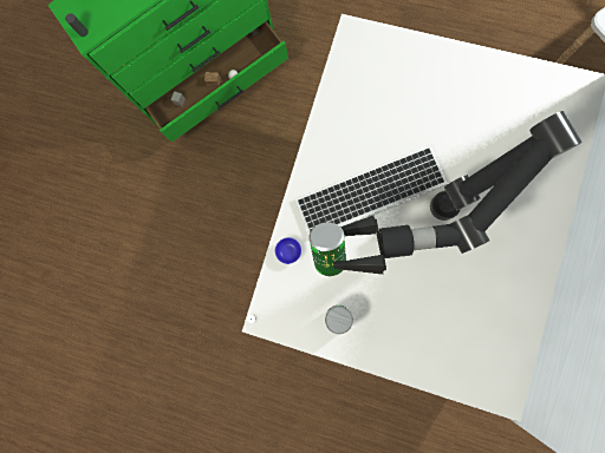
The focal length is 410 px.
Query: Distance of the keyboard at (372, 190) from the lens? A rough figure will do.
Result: About 1.2 m.
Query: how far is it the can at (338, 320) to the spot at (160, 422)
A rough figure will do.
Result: approx 1.2 m
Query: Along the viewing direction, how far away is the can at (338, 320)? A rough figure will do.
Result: It's roughly 1.1 m from the lens.
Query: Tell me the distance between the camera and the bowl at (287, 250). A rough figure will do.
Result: The depth is 1.2 m.
